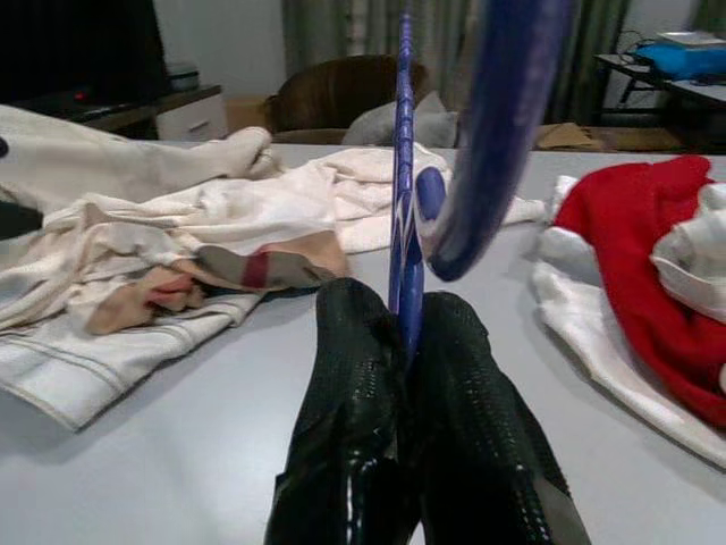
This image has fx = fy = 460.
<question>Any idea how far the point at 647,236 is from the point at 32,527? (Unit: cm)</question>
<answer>40.1 cm.</answer>
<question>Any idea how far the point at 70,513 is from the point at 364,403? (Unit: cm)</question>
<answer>22.7 cm.</answer>
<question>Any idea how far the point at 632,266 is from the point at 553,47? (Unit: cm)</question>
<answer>31.7 cm.</answer>
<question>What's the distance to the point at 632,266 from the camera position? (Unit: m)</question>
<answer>0.315 m.</answer>
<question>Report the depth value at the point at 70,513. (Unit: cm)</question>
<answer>21.5 cm.</answer>
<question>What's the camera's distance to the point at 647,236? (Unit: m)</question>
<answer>0.332 m.</answer>
